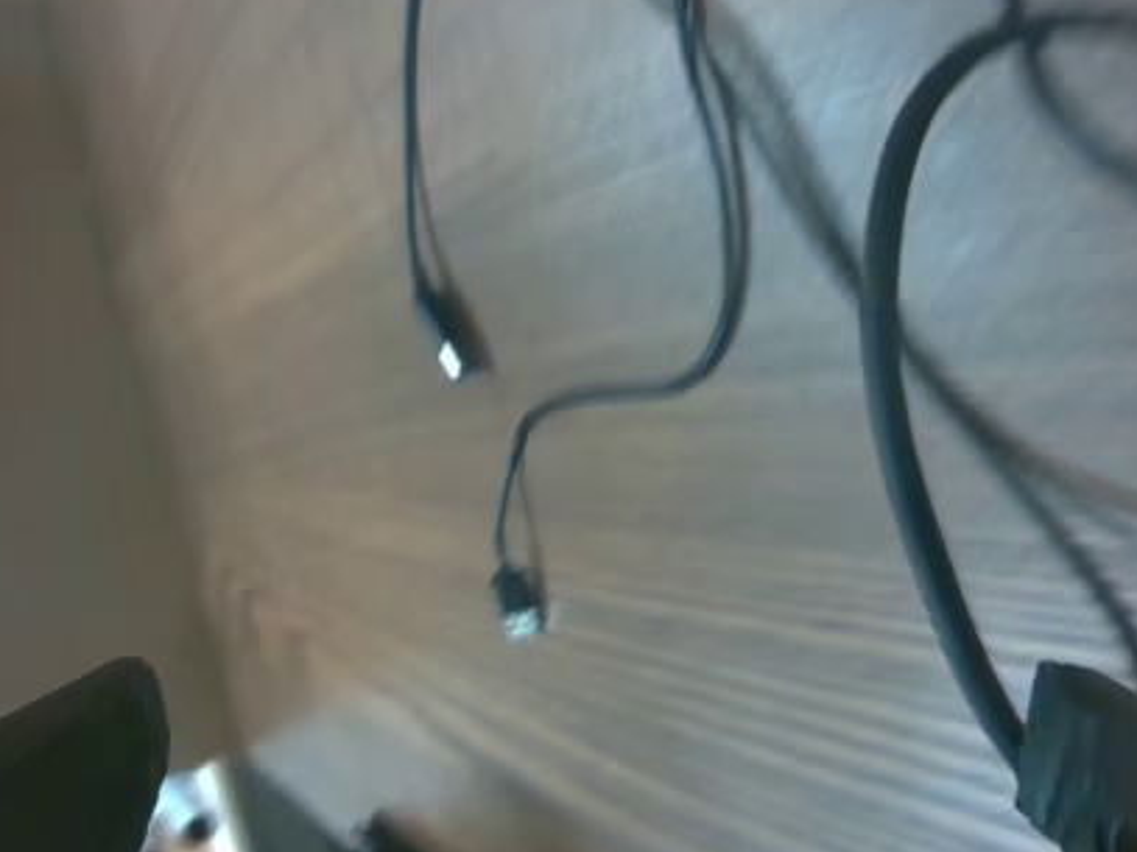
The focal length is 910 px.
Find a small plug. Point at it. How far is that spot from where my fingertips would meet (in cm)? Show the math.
Where the fingertips would meet: pixel (606, 708), depth ≈ 9.5 cm
Small plug: pixel (515, 585), depth ≈ 36.8 cm
Forward = object depth − fingertip depth = 36.8 − 9.5 = 27.3 cm
Right of the fingertips ≈ -3.8 cm
Down from the fingertips ≈ 5.0 cm
Straight-line distance = √(forward² + right² + down²) = √(27.3² + (-3.8)² + 5.0²) = 28.0 cm
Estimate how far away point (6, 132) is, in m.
0.87
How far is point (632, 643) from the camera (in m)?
0.32
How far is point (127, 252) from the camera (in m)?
0.81
